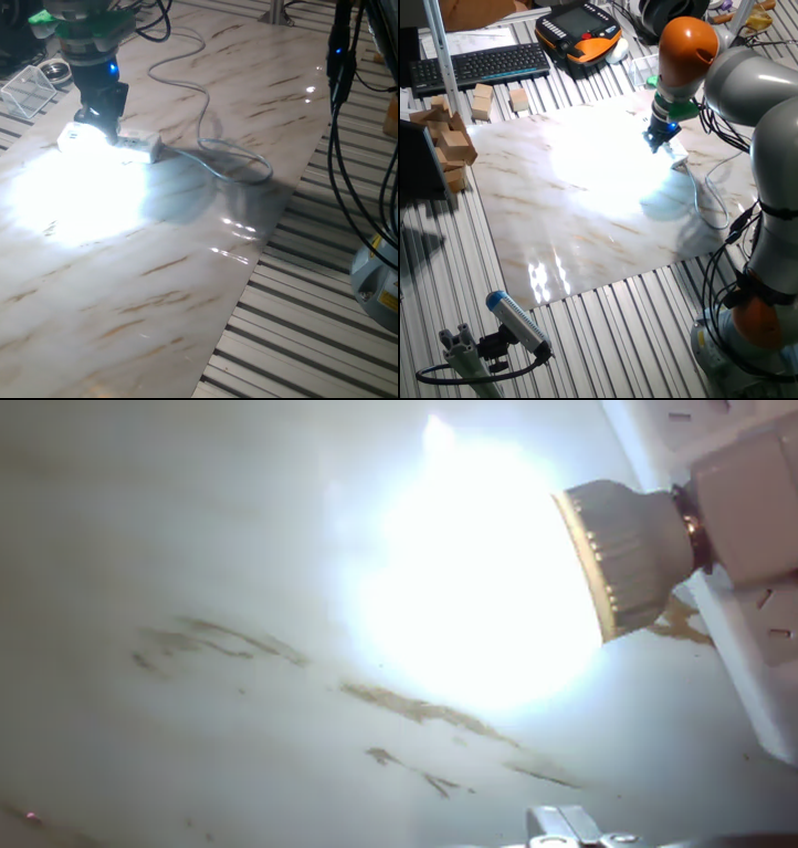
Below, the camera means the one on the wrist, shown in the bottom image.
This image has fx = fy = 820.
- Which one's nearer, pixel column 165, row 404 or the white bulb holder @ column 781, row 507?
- Pretty sure it's the white bulb holder @ column 781, row 507.
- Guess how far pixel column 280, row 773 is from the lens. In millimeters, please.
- I'd say 348 millimeters.
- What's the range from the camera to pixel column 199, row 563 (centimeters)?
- Its depth is about 34.5 centimeters.
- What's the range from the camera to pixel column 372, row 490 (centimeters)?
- 33.6 centimeters from the camera.
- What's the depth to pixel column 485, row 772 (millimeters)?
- The depth is 339 millimeters.
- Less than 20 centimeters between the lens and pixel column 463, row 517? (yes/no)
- no
